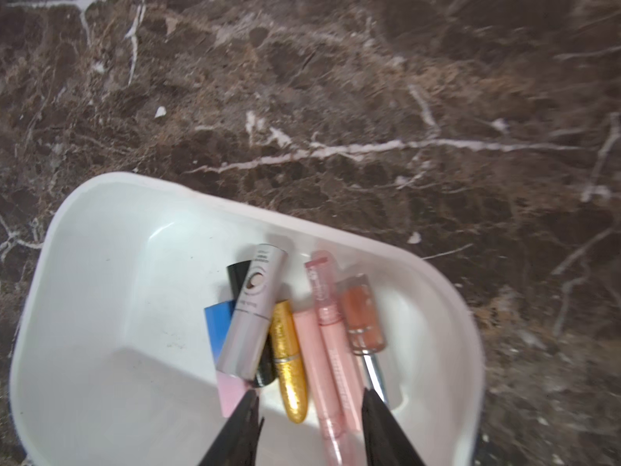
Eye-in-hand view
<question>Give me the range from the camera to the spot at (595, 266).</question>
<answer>Around 16.0cm.</answer>
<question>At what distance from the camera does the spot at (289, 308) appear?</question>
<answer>Around 18.0cm.</answer>
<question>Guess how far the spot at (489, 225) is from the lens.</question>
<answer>Around 17.3cm.</answer>
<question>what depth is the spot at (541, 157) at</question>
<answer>Around 17.0cm.</answer>
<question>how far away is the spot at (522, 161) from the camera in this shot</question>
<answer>Around 17.2cm.</answer>
